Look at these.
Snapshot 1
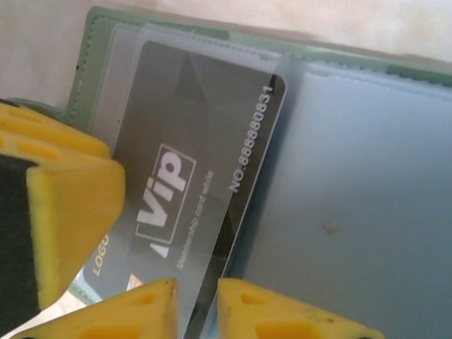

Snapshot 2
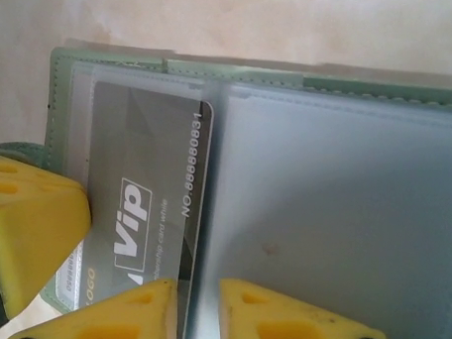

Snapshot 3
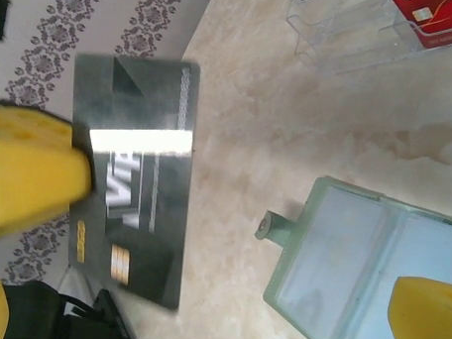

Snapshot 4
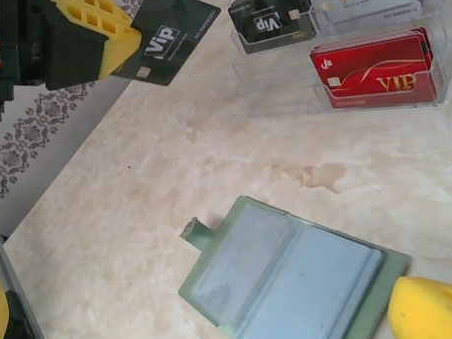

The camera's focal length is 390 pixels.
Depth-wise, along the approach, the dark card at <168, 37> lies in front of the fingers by 8.5 inches.
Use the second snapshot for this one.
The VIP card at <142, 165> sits 1.6 inches from the gripper's fingertips.
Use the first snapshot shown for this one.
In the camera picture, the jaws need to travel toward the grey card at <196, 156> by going up.
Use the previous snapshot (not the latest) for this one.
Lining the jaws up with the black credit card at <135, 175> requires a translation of 0.8 inches left and 0.3 inches up.
